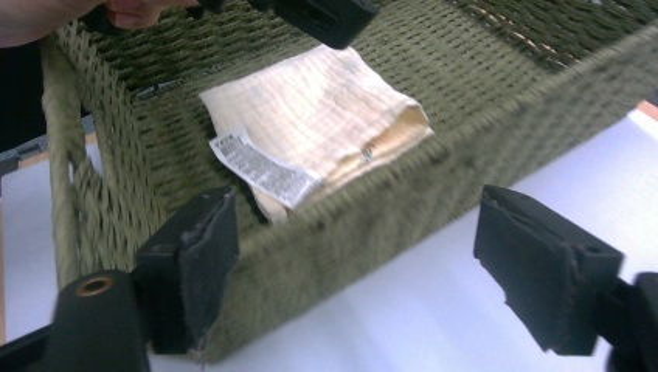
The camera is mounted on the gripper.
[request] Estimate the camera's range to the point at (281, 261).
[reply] 13.4 centimeters
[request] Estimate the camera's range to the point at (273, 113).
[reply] 27.8 centimeters
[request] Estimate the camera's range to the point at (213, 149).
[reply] 26.5 centimeters
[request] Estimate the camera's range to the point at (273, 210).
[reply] 23.0 centimeters
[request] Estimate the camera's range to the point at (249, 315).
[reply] 16.3 centimeters
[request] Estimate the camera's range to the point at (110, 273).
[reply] 6.5 centimeters
